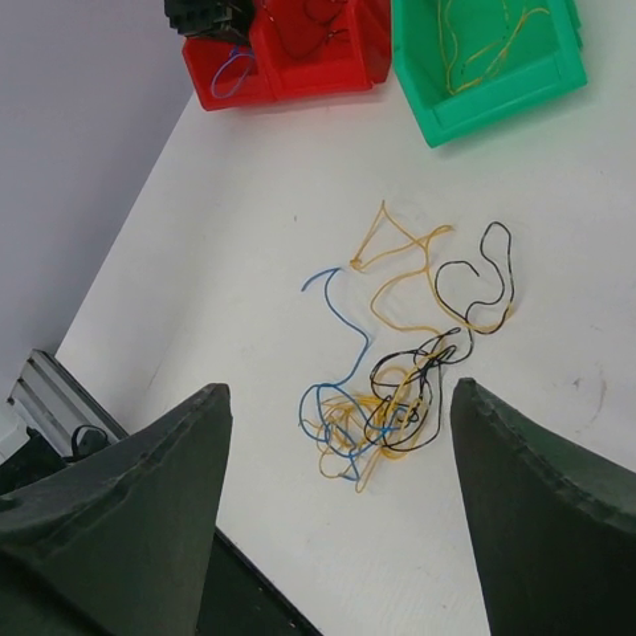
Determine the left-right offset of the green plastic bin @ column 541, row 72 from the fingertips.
The arm's lateral step to align the jaws with the green plastic bin is 0.135 m to the right.
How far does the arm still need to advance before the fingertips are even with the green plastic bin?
For the fingertips to be even with the green plastic bin, the arm must advance 0.299 m.
